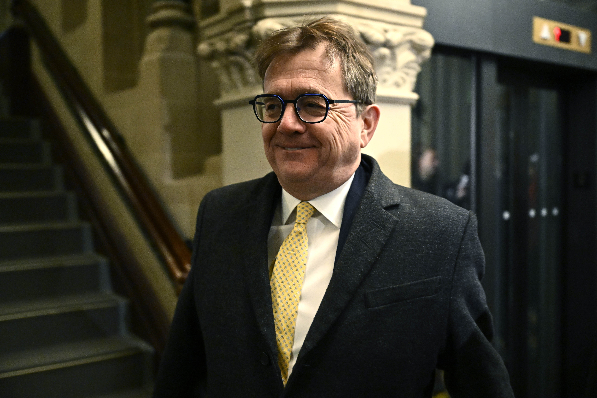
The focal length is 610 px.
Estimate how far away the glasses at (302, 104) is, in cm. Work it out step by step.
Endpoints: (249, 102), (358, 102)
Real size: about 17.8 cm
Apparent size = 358 - 249 = 109 px
Depth = focal length * real size / apparent size = 610 * 17.8 / 109 = 99.6 cm
